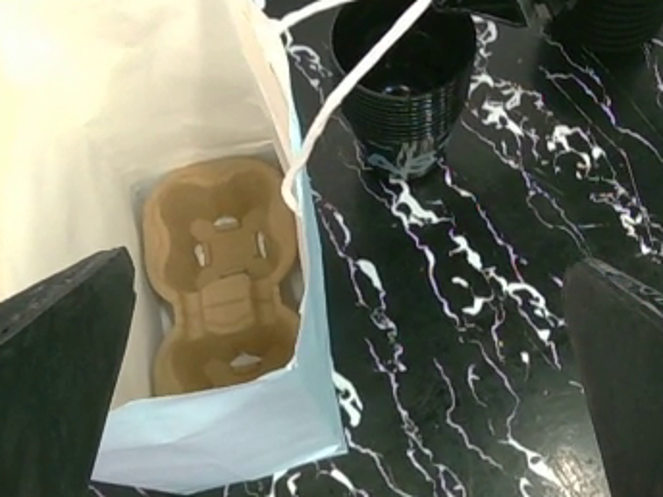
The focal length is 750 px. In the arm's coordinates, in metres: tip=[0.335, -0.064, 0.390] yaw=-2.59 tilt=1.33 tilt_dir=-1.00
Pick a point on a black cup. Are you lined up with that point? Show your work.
Black cup: at (405, 104)
Where the gripper would land, going straight down: (397, 469)
Error right in the picture ≈ 0.011 m
Error up in the picture ≈ 0.191 m
Picture right, in the arm's axes = (cos(yaw), sin(yaw)) = (cos(-2.59), sin(-2.59)) = (-0.852, -0.524)
Picture up, in the arm's axes = (-sin(yaw), cos(yaw)) = (0.524, -0.852)
Move = error right × picture right + error up × picture up = 0.011 × (-0.852, -0.524) + 0.191 × (0.524, -0.852) = (0.091, -0.168) m
Goal = tip + move = (0.335, -0.064) + (0.091, -0.168) = (0.426, -0.232) m
Distance to move = √(0.091² + (-0.168)²) = 0.191 m
Lined up (within 0.02 m)? 0.191 ≥ 0.02, so no
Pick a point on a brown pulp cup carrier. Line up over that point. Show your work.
Brown pulp cup carrier: at (216, 220)
Where the gripper would land, going straight down: (397, 469)
Error right in the picture ≈ -0.133 m
Error up in the picture ≈ 0.172 m
Picture right, in the arm's axes = (cos(yaw), sin(yaw)) = (cos(-2.59), sin(-2.59)) = (-0.852, -0.524)
Picture up, in the arm's axes = (-sin(yaw), cos(yaw)) = (0.524, -0.852)
Move = error right × picture right + error up × picture up = -0.133 × (-0.852, -0.524) + 0.172 × (0.524, -0.852) = (0.203, -0.077) m
Goal = tip + move = (0.335, -0.064) + (0.203, -0.077) = (0.538, -0.141) m
Distance to move = √(0.203² + (-0.077)²) = 0.217 m
Already lined up (within 0.02 m)? 0.217 ≥ 0.02, so no
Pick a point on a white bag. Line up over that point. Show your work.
White bag: at (114, 66)
Where the gripper would land, going straight down: (397, 469)
Error right in the picture ≈ -0.148 m
Error up in the picture ≈ 0.189 m
Picture right, in the arm's axes = (cos(yaw), sin(yaw)) = (cos(-2.59), sin(-2.59)) = (-0.852, -0.524)
Picture up, in the arm's axes = (-sin(yaw), cos(yaw)) = (0.524, -0.852)
Move = error right × picture right + error up × picture up = -0.148 × (-0.852, -0.524) + 0.189 × (0.524, -0.852) = (0.225, -0.083) m
Goal = tip + move = (0.335, -0.064) + (0.225, -0.083) = (0.560, -0.147) m
Distance to move = √(0.225² + (-0.083)²) = 0.240 m
Already lined up (within 0.02 m)? 0.240 ≥ 0.02, so no
